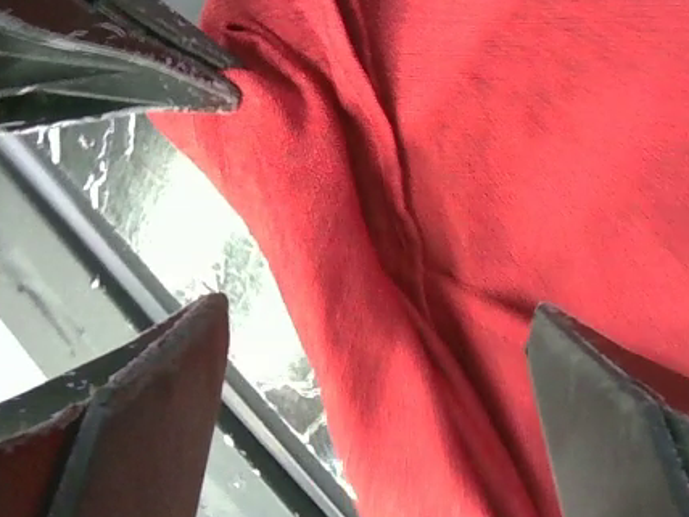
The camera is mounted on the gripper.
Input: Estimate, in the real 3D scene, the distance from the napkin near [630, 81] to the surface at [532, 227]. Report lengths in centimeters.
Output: 5.1 centimeters
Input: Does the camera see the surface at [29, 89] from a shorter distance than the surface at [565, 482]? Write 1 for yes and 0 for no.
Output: 0
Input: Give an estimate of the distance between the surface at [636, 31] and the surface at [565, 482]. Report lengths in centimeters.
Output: 11.0 centimeters
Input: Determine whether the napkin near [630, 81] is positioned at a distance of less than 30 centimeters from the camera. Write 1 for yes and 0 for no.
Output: 1
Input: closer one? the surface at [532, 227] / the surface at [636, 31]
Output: the surface at [636, 31]
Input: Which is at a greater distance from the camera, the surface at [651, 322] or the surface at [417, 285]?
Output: the surface at [417, 285]
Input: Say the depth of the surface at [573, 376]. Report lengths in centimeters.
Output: 11.2 centimeters
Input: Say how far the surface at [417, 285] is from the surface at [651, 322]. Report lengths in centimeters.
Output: 7.3 centimeters
